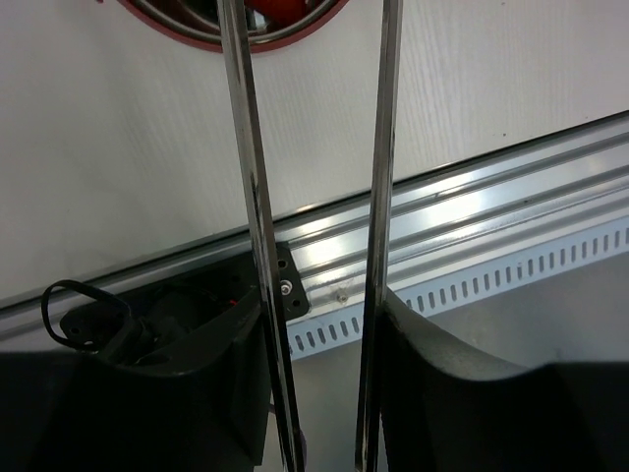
Operator: Find the depth of the surface at (20, 254).
Robot: 29.8 cm
Operator: Distance of the surface at (219, 138) from camera < 23 cm? True or false?
Robot: false
Operator: Does the gap between the lens and the metal rail at (472, 221) exceed 40 cm? True or false?
Robot: false
Operator: Depth reading at the surface at (525, 115)?
Robot: 30.8 cm
Operator: From the camera, how far is the surface at (506, 147)?
Robot: 31.6 cm
